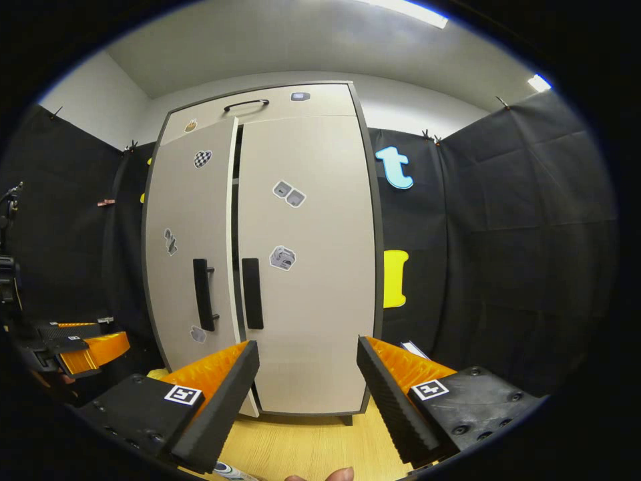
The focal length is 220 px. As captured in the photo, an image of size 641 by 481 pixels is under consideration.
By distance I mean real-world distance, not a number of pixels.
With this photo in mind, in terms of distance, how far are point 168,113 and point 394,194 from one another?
104.0cm

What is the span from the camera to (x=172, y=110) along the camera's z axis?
0.388 m

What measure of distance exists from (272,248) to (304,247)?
5.5cm

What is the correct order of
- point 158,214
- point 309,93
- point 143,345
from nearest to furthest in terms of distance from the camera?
point 158,214, point 309,93, point 143,345

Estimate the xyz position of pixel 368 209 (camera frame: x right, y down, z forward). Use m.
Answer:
(0.088, -0.064, 0.380)

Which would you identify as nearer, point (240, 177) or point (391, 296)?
point (240, 177)

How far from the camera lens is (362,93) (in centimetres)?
119.4

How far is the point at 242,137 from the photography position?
0.369m

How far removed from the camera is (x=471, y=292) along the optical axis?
860 mm

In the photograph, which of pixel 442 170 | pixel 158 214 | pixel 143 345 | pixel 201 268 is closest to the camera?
pixel 201 268

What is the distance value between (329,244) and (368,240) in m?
0.071

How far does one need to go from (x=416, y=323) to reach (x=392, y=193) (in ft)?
2.587

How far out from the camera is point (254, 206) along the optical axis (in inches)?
13.98

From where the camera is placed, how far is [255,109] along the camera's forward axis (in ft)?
1.305

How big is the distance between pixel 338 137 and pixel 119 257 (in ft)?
3.849

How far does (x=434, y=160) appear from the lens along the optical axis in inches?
44.12

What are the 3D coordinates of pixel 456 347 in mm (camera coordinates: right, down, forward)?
(760, 642, 859)

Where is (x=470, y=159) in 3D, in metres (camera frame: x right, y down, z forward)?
(0.820, -0.491, 0.872)

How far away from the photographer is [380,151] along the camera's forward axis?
104.9cm

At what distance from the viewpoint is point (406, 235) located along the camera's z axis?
1025 millimetres

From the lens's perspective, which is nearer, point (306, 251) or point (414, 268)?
point (306, 251)

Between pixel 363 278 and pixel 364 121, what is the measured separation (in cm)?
37.6
